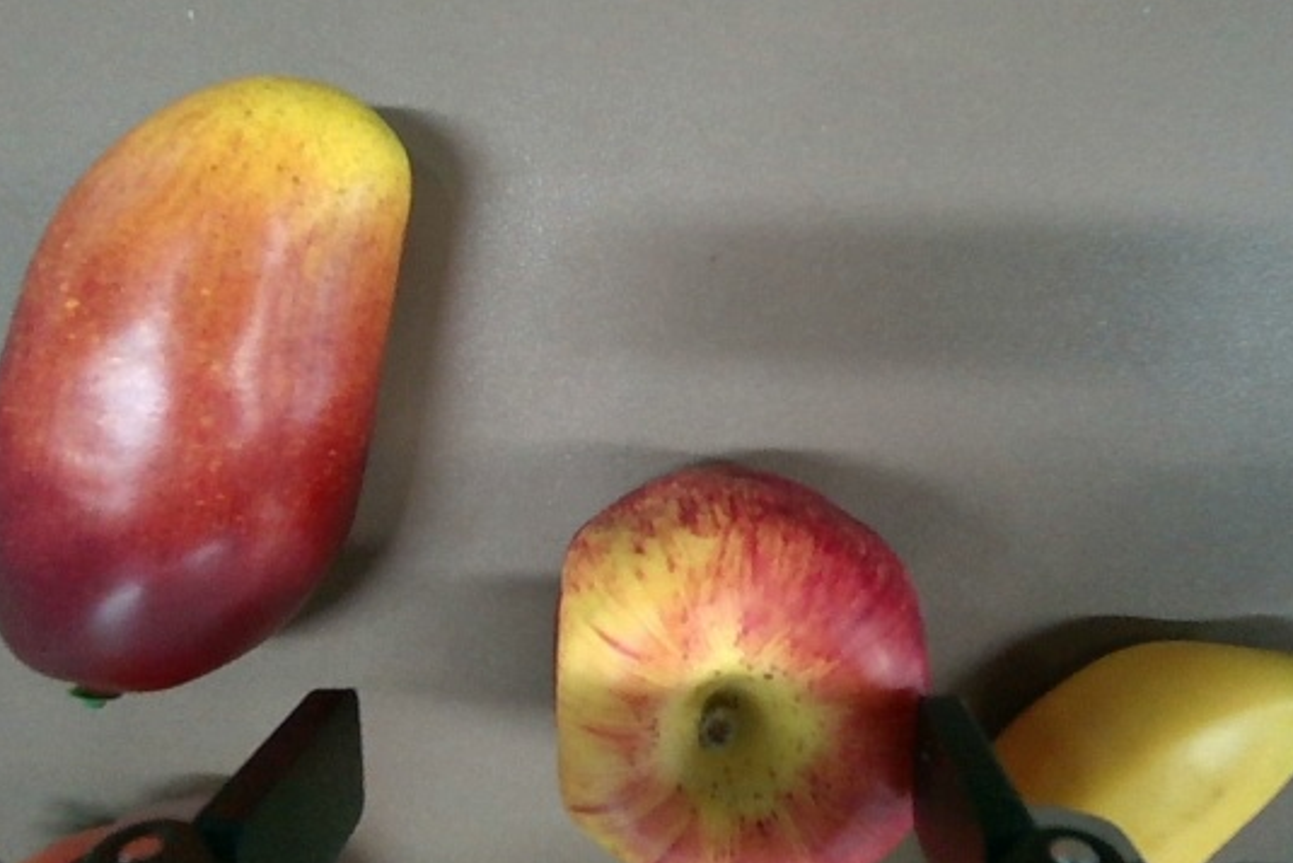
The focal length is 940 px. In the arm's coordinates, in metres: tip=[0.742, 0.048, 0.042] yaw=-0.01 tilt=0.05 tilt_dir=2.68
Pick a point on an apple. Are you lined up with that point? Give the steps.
Apple: at (735, 682)
Going straight down, the gripper lands at: (635, 744)
Gap right in the image ~ 0.018 m
Gap up in the image ~ 0.018 m
Image right, in the arm's axes = (cos(yaw), sin(yaw)) = (cos(-0.01), sin(-0.01)) = (1.000, -0.010)
Image up, in the arm's axes = (-sin(yaw), cos(yaw)) = (0.010, 1.000)
Move = gap right * image right + gap up * image up = 0.018 * (1.000, -0.010) + 0.018 * (0.010, 1.000) = (0.018, 0.018) m
Target = tip + move = (0.742, 0.048) + (0.018, 0.018) = (0.760, 0.066) m
Length of the move = sqrt(0.018**2 + 0.018**2) = 0.025 m
Lined up (within 0.02 m)? 0.025 >= 0.02, so no
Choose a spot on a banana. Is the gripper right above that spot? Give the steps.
Banana: at (1195, 728)
Going straight down, the gripper lands at: (635, 744)
Gap right in the image ~ 0.104 m
Gap up in the image ~ -0.005 m
Image right, in the arm's axes = (cos(yaw), sin(yaw)) = (cos(-0.01), sin(-0.01)) = (1.000, -0.010)
Image up, in the arm's axes = (-sin(yaw), cos(yaw)) = (0.010, 1.000)
Move = gap right * image right + gap up * image up = 0.104 * (1.000, -0.010) + (-0.005) * (0.010, 1.000) = (0.104, -0.006) m
Target = tip + move = (0.742, 0.048) + (0.104, -0.006) = (0.846, 0.042) m
Length of the move = sqrt(0.104**2 + (-0.006)**2) = 0.104 m
Lined up (within 0.02 m)? 0.104 >= 0.02, so no
